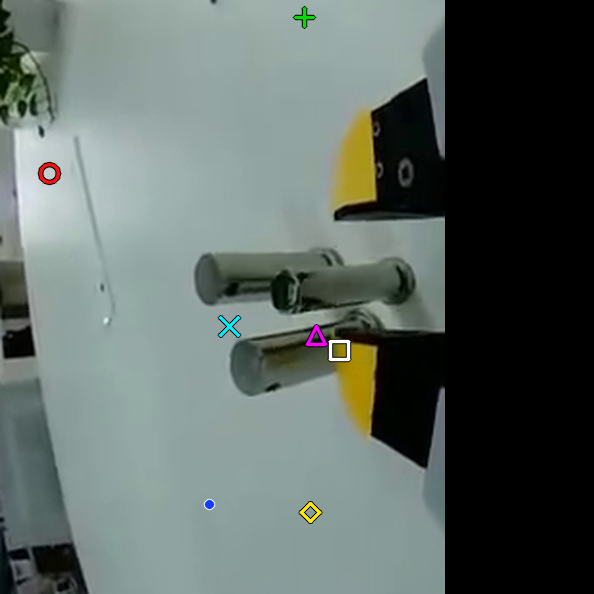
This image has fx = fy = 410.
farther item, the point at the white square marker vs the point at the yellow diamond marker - The point at the yellow diamond marker
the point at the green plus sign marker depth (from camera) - 0.174m
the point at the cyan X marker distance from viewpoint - 0.254m
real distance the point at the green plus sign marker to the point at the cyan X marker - 0.184m
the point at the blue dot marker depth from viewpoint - 0.281m
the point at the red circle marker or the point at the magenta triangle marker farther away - The point at the red circle marker
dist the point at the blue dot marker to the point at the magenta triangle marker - 0.197m
